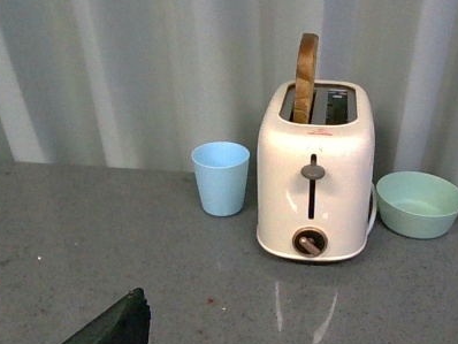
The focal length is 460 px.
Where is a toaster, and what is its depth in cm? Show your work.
Location: (317, 205)
Edges: (257, 170), (372, 170)
Size in pixels = 372 - 257 = 115 px
Actual size ≈ 12.7 cm
Distance = focal length * actual size / size in pixels = 460 * 12.7 / 115 = 50.8 cm
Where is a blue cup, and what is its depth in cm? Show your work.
Location: (224, 196)
Edges: (220, 142), (220, 215)
Size in pixels = 215 - 142 = 73 px
Actual size ≈ 10.9 cm
Distance = focal length * actual size / size in pixels = 460 * 10.9 / 73 = 68.7 cm
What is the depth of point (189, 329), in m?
0.469
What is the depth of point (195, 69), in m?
0.656
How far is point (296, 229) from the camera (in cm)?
52.2
